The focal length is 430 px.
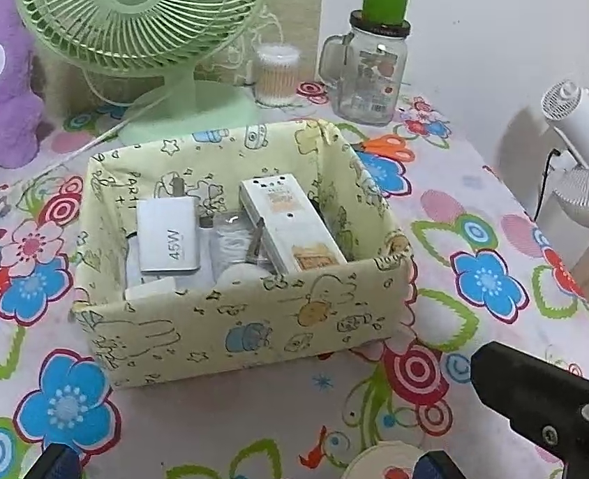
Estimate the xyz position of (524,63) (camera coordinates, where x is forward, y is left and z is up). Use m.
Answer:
(0.704, -0.449, 0.364)

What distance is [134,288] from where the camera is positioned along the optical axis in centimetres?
29.5

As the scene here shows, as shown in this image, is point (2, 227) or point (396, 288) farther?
point (2, 227)

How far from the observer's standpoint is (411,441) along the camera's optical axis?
0.874 feet

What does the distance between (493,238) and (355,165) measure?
0.20 metres

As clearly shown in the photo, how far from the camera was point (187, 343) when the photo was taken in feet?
0.79

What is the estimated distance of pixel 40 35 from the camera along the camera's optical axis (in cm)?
31.2

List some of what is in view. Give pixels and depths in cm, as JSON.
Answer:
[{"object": "pale yellow fabric storage box", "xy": [254, 324], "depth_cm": 24.5}, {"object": "long white carton", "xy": [292, 224], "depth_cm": 31.5}]

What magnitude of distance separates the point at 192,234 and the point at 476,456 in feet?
0.88

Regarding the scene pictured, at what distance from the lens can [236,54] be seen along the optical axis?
571 mm

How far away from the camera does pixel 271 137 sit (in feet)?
1.10

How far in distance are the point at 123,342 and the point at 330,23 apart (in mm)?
539

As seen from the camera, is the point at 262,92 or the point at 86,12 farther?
the point at 262,92

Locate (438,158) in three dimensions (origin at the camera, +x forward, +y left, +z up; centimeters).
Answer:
(51.1, -18.0, 10.6)

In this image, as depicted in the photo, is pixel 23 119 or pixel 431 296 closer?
pixel 431 296

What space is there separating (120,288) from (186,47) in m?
0.22

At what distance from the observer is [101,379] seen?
0.901 feet

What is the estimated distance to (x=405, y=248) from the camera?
252 millimetres
